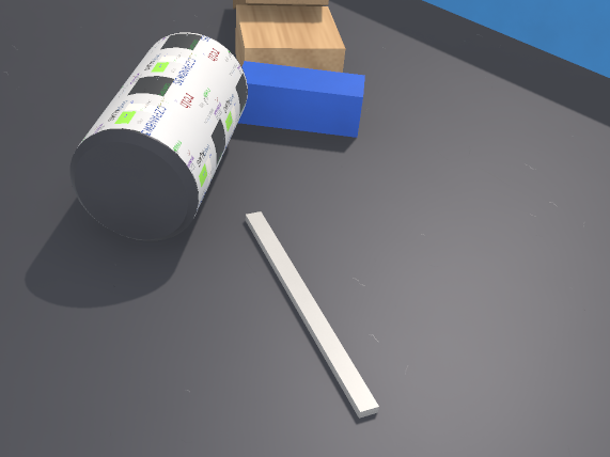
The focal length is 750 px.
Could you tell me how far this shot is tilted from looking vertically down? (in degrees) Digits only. 52
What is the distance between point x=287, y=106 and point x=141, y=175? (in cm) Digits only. 14.9
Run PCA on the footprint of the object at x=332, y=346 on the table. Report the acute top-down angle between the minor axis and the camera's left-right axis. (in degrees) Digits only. 27
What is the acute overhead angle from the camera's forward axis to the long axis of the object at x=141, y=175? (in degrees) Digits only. 6
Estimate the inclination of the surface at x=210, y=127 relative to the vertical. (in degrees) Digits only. 29
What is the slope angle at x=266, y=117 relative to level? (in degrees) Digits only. 90
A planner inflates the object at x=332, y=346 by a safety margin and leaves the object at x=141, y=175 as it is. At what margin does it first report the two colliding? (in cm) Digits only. 2.5
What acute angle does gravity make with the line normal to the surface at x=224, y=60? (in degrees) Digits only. 41
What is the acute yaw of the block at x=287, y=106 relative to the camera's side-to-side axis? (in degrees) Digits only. 6
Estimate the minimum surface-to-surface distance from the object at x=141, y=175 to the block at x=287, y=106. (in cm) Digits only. 1.4
